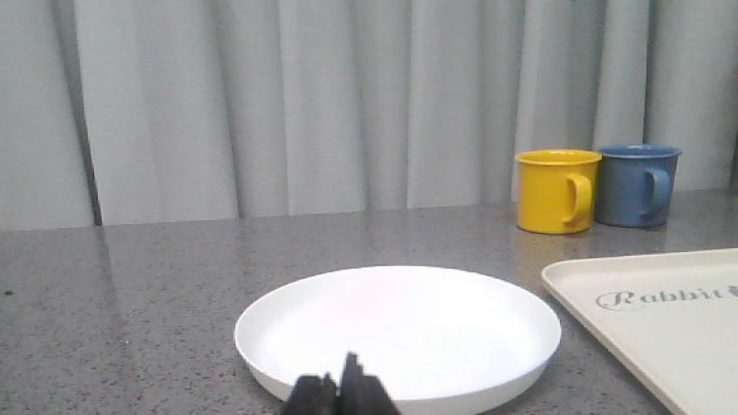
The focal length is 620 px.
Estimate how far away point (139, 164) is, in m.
0.671
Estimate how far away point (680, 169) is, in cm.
71.4
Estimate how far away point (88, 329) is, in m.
0.426
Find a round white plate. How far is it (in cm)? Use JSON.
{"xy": [400, 334], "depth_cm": 39.0}
